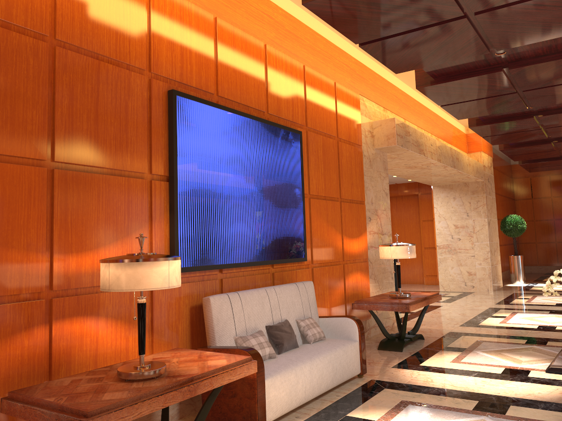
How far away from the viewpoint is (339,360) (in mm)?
4501

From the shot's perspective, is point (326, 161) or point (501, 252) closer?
point (326, 161)

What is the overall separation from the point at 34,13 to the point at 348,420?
3.53m

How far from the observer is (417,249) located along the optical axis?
49.7 ft

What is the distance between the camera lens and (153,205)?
3.78m

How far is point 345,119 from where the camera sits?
6.73 metres

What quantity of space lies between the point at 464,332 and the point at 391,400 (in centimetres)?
337

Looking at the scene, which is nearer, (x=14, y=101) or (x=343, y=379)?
(x=14, y=101)

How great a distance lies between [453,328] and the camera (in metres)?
7.43

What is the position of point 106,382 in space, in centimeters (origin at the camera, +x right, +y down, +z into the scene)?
(-95, 94, 275)

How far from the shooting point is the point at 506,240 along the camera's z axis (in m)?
16.3

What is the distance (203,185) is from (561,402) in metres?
3.35

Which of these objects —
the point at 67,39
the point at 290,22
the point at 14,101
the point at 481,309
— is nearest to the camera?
the point at 14,101

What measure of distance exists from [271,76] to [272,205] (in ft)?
4.60

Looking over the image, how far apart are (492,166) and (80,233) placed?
1262 centimetres

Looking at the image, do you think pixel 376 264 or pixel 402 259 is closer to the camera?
pixel 376 264

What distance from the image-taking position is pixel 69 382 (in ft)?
9.10

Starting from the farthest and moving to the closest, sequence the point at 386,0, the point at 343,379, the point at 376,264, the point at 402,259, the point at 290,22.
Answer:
the point at 402,259 → the point at 376,264 → the point at 290,22 → the point at 343,379 → the point at 386,0

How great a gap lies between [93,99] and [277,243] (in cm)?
235

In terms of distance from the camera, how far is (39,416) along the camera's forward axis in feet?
7.96

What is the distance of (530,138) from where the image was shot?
10.1 m

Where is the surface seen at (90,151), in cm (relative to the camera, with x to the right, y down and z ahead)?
(-128, -39, 334)

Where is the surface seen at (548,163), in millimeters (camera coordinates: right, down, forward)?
(7349, -1287, 13710)
